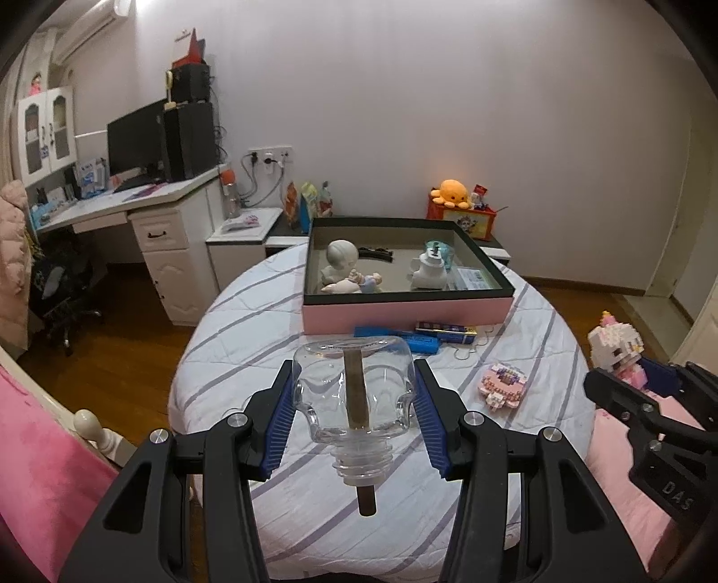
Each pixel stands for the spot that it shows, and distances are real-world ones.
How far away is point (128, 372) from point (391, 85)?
1915mm

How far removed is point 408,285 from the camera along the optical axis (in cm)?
41.4

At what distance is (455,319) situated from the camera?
0.339m

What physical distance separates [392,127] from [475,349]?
1246mm

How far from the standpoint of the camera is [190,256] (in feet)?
3.421

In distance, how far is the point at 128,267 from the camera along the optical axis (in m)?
1.701

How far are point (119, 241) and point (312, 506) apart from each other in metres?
2.336

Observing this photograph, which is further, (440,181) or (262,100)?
(440,181)

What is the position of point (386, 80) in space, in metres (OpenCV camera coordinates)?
(0.165, -1.036, 1.030)

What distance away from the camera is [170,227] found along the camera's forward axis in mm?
941

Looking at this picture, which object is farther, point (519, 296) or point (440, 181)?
point (440, 181)

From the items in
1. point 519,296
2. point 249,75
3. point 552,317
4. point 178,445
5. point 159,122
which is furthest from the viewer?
point 249,75

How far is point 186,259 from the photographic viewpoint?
1046 mm

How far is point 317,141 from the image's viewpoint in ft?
4.038

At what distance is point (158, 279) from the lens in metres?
1.097

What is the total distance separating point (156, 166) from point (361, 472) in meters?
1.692

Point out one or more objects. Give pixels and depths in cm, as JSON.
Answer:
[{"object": "blue case", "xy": [423, 344], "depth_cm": 31.2}, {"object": "pink-walled tray", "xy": [404, 310], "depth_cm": 32.2}]

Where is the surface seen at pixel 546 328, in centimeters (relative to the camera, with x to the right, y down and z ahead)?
(29.3, 5.0, 34.0)
